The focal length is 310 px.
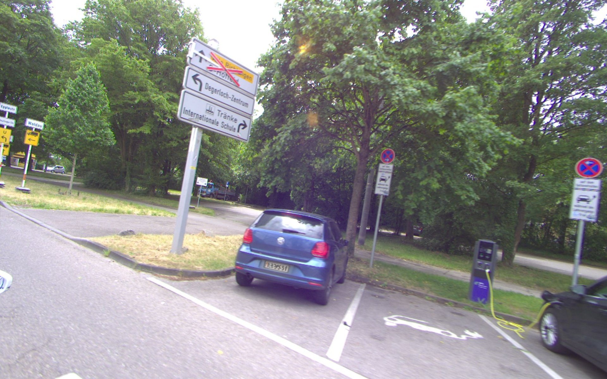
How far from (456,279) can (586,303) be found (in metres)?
6.29

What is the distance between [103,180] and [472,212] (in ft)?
91.9

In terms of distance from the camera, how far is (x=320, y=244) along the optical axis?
5020 mm

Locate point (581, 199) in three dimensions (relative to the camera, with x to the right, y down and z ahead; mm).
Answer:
(5847, 34, 6593)

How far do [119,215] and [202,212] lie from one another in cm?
778

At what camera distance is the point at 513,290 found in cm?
964

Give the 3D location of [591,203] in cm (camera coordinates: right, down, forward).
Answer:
(596, 10, 649)

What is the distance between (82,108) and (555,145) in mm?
21214

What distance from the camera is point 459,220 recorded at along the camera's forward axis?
1436cm

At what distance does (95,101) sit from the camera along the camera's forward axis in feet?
53.9

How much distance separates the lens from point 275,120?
29.8ft

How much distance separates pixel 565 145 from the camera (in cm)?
1117

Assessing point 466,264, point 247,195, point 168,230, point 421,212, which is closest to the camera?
point 421,212

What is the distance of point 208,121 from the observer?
6.53m

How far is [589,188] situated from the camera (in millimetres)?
6546

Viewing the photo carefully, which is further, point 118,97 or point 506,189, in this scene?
point 118,97

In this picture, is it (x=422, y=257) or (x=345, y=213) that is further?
(x=345, y=213)

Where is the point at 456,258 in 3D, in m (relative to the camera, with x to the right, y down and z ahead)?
(7.11, 2.74, 14.58)

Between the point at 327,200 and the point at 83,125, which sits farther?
the point at 327,200

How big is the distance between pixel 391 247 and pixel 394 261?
4100mm

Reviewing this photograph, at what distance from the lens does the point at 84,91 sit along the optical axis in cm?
1574

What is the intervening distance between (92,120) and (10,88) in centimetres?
1805

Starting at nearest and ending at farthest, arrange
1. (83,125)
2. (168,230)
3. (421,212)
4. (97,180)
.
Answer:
(421,212) < (168,230) < (83,125) < (97,180)
